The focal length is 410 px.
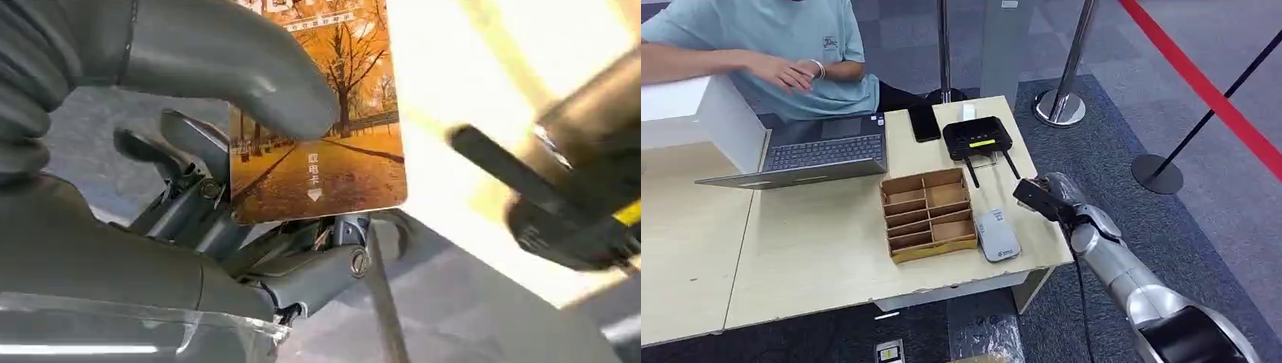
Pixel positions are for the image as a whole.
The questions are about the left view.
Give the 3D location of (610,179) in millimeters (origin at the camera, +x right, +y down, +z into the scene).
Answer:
(170, -1, 235)

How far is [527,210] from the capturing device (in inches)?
10.41

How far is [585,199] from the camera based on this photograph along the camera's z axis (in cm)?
24.0

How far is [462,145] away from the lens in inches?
6.01

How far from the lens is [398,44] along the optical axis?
8.06 inches

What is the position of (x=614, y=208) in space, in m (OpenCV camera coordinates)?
(0.168, 0.015, 0.228)

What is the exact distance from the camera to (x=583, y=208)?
238mm

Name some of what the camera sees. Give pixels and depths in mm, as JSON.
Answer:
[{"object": "sensor", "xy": [625, 186], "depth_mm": 228}]

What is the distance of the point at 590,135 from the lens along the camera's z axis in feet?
0.877

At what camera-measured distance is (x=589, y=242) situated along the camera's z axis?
9.68 inches

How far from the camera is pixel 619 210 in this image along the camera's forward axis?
22.6cm
